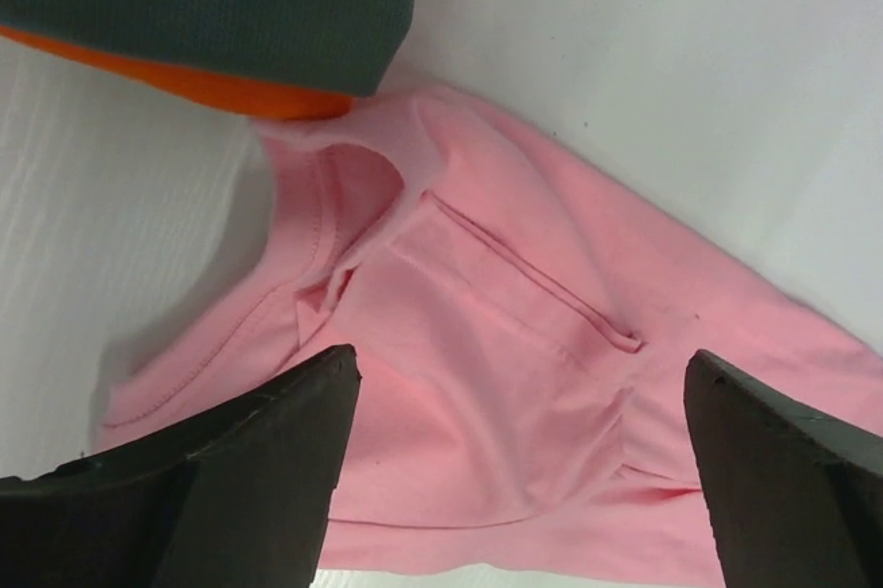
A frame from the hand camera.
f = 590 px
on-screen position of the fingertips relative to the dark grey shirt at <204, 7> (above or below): below
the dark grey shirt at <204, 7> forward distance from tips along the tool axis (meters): 0.04
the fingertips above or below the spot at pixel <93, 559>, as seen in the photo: above
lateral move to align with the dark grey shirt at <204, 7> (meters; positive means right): -0.06
